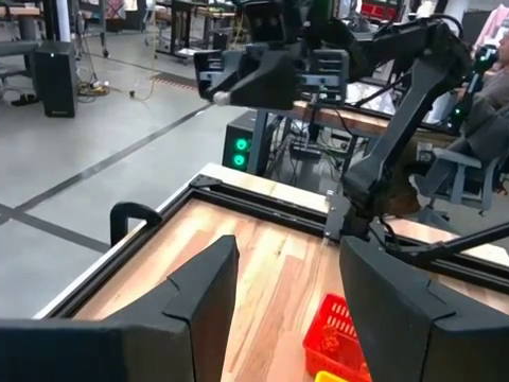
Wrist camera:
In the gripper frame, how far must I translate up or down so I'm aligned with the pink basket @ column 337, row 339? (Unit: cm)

down 31.6 centimeters

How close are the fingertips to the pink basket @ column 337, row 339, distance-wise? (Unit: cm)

44.9 centimeters

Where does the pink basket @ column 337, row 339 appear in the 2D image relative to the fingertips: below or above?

below

